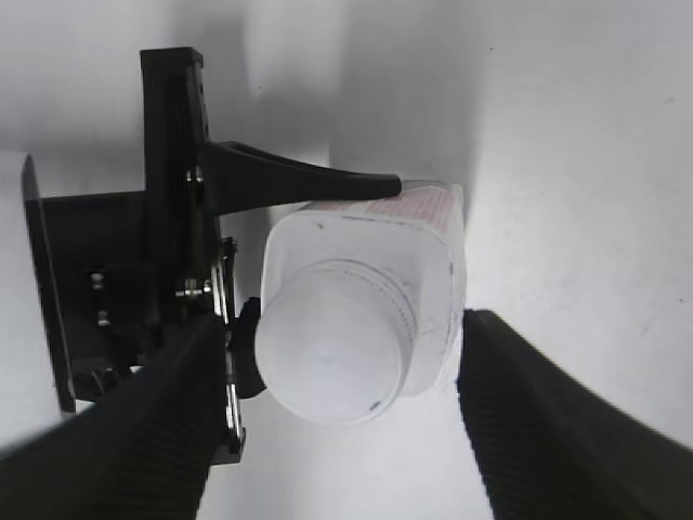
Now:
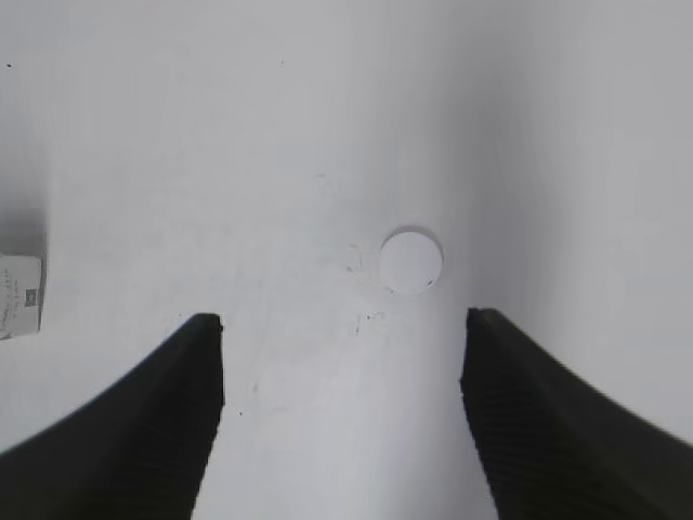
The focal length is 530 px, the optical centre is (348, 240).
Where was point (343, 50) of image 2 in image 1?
out of view
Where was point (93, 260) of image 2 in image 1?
[553, 198]
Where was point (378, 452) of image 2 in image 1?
out of view
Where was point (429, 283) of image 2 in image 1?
out of view
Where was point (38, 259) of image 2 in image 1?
[457, 185]
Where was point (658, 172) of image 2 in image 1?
out of view
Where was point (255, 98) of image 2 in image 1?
out of view
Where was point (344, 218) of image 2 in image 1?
out of view
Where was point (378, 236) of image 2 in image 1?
out of view
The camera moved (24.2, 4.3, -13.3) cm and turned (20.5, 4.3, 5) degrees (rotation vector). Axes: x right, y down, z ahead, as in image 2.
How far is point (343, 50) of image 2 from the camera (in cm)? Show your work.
In image 1: out of view, so can't triangulate
Depth: about 33.4 cm
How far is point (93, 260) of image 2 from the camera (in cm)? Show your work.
In image 1: (553, 198)
Lens distortion: small
Without the rotation = (553, 198) rotated by (-20.5, -4.3, -5) degrees = (518, 374)
Disparity in x = 518 - 93 = 425 px
Pixels from centre = 518 - 348 = 170 px
Depth = (focal length * move right - pixels from centre * move ahead) / disparity = (530 * 24.2 - 170 * (-13.3)) / 425 = (12826 - (-2261)) / 425 = 15087 / 425 = 35.5 cm
